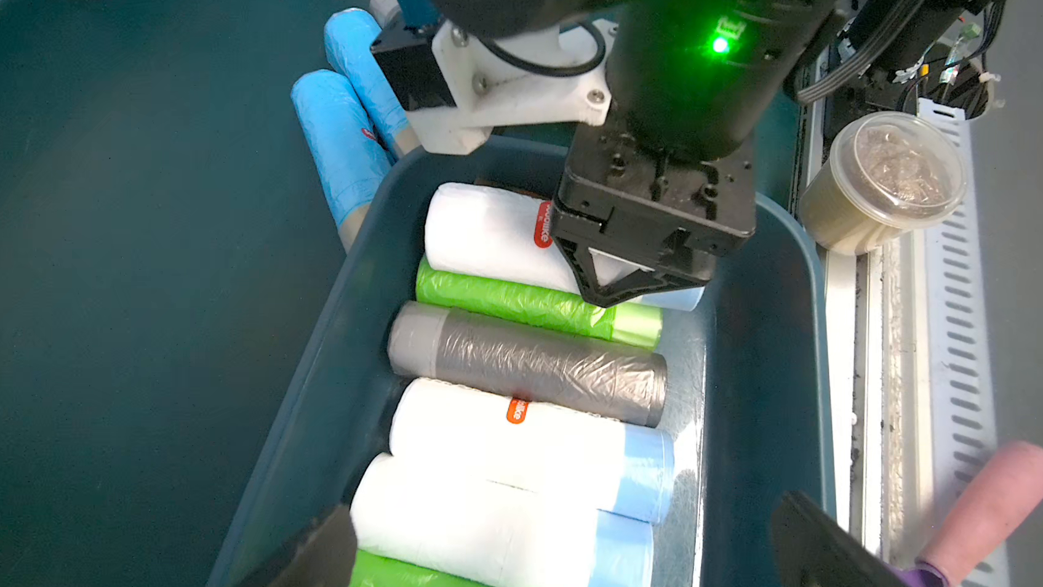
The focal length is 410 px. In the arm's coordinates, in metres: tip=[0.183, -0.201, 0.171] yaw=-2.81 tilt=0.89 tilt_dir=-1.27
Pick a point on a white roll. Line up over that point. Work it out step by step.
White roll: pixel (591, 461)
Going straight down, the gripper lands at: (548, 484)
Offset right in the picture: about 0.022 m
Offset up in the picture: about 0.011 m
Picture right, in the arm's axes = (cos(yaw), sin(yaw)) = (cos(-2.81), sin(-2.81)) = (-0.946, -0.326)
Picture up, in the arm's axes = (-sin(yaw), cos(yaw)) = (0.326, -0.946)
Move = offset right * picture right + offset up * picture up = 0.022 * (-0.946, -0.326) + 0.011 * (0.326, -0.946) = (-0.017, -0.018) m
New position = tip + move = (0.183, -0.201) + (-0.017, -0.018) = (0.166, -0.219) m
Distance to move = sqrt((-0.017)^2 + (-0.018)^2) = 0.025 m
Lined up before the move (within 0.02 m)? 0.025 >= 0.02, so no
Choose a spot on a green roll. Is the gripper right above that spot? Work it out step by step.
Green roll: pixel (537, 307)
Going straight down, the gripper lands at: (548, 484)
Offset right in the picture: about -0.007 m
Offset up in the picture: about 0.088 m
Picture right, in the arm's axes = (cos(yaw), sin(yaw)) = (cos(-2.81), sin(-2.81)) = (-0.946, -0.326)
Picture up, in the arm's axes = (-sin(yaw), cos(yaw)) = (0.326, -0.946)
Move = offset right * picture right + offset up * picture up = -0.007 * (-0.946, -0.326) + 0.088 * (0.326, -0.946) = (0.035, -0.081) m
New position = tip + move = (0.183, -0.201) + (0.035, -0.081) = (0.218, -0.282) m
Distance to move = sqrt(0.035^2 + (-0.081)^2) = 0.088 m
Lined up (within 0.02 m)? 0.088 >= 0.02, so no
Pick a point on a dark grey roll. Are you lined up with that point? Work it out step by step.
Dark grey roll: pixel (463, 347)
Going straight down, the gripper lands at: (548, 484)
Offset right in the picture: about -0.047 m
Offset up in the picture: about 0.065 m
Picture right, in the arm's axes = (cos(yaw), sin(yaw)) = (cos(-2.81), sin(-2.81)) = (-0.946, -0.326)
Picture up, in the arm's axes = (-sin(yaw), cos(yaw)) = (0.326, -0.946)
Move = offset right * picture right + offset up * picture up = -0.047 * (-0.946, -0.326) + 0.065 * (0.326, -0.946) = (0.066, -0.046) m
New position = tip + move = (0.183, -0.201) + (0.066, -0.046) = (0.249, -0.247) m
Distance to move = sqrt(0.066^2 + (-0.046)^2) = 0.080 m
Lined up (within 0.02 m)? 0.080 >= 0.02, so no
